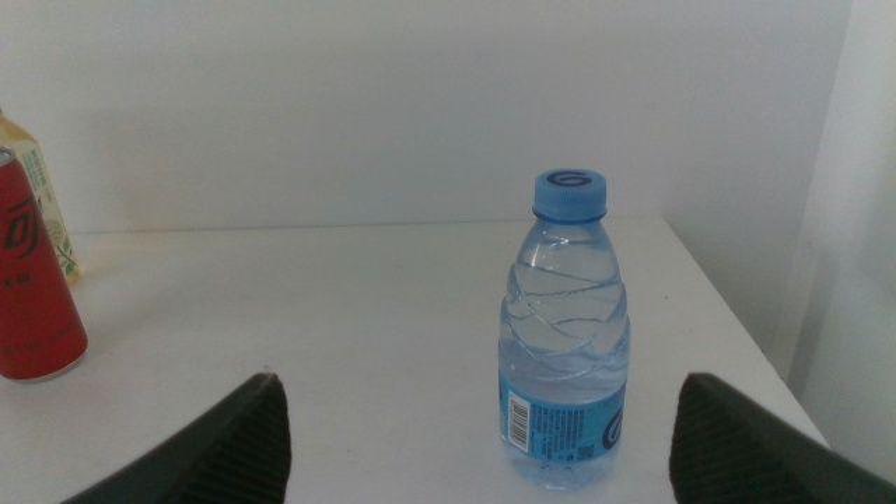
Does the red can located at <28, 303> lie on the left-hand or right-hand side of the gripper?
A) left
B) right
A
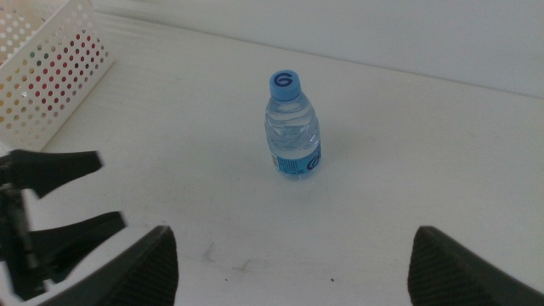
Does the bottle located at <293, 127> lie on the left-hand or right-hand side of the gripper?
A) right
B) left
A
